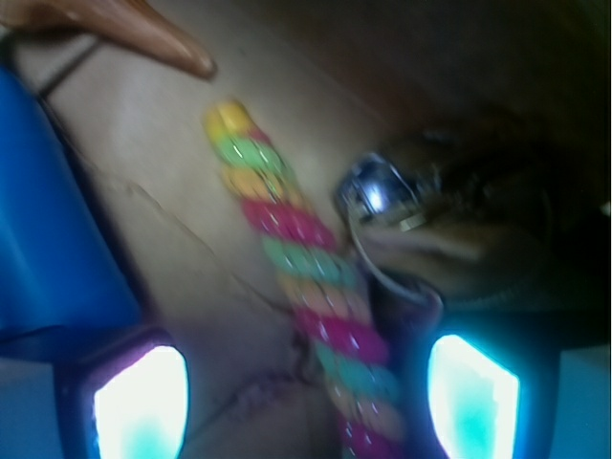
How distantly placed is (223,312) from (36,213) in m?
0.059

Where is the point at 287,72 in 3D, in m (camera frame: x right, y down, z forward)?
(-0.001, -0.049, 0.094)

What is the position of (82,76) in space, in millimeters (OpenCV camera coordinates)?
(-66, -50, 94)

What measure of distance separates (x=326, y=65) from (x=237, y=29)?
0.030m

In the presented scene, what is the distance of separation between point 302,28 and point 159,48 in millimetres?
44

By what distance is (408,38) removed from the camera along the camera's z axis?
0.090m

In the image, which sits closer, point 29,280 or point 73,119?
point 29,280

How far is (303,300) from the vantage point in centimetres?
8.0

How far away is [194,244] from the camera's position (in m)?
0.099

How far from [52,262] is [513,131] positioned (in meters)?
0.133

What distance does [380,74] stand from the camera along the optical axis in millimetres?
91

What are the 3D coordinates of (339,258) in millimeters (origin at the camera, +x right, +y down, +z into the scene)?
(13, 6, 83)

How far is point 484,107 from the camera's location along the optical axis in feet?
0.293

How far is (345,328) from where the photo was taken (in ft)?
0.255

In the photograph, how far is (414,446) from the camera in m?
0.079

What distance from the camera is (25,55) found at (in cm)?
9.0

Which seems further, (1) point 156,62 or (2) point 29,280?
(1) point 156,62

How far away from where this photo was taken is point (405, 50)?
9.0 cm

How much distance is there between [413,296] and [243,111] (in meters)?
0.071
